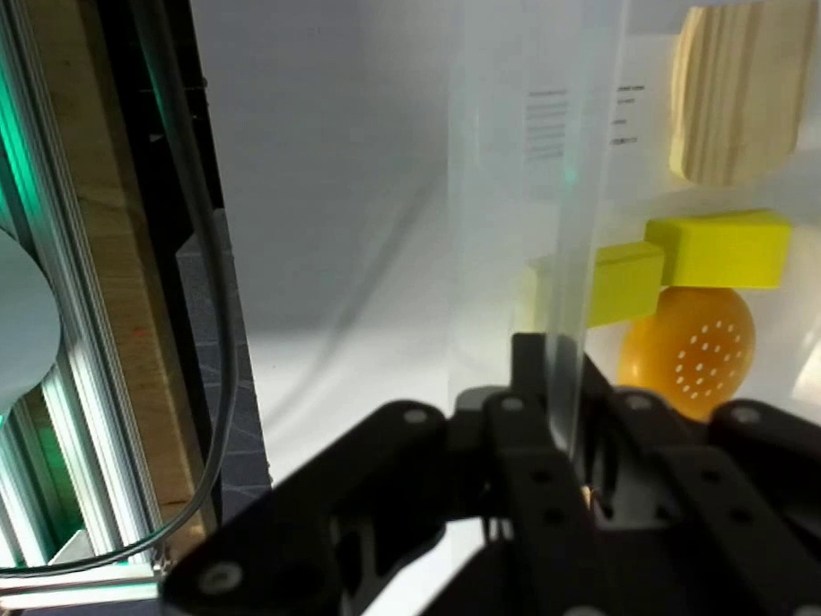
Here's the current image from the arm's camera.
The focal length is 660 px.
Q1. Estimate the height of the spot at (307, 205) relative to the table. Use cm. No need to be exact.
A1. Its height is 0cm.

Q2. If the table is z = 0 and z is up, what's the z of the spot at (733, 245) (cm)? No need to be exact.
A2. Its height is 6cm.

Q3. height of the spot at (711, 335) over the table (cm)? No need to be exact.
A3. It's 7cm up.

